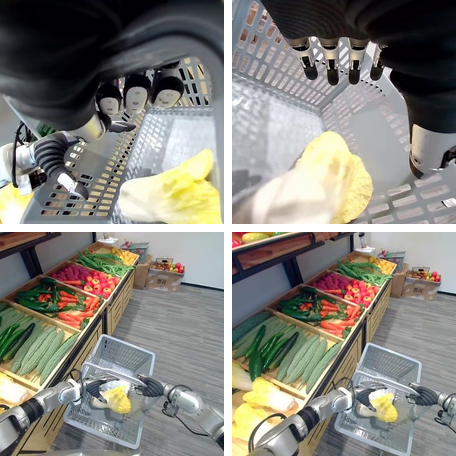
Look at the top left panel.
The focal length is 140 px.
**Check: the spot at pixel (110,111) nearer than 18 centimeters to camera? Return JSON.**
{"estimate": true}

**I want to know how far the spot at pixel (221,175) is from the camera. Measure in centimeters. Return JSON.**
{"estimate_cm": 6.3}

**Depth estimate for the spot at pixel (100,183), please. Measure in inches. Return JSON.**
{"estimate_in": 11.6}

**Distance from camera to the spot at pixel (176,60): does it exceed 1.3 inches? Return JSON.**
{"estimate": true}

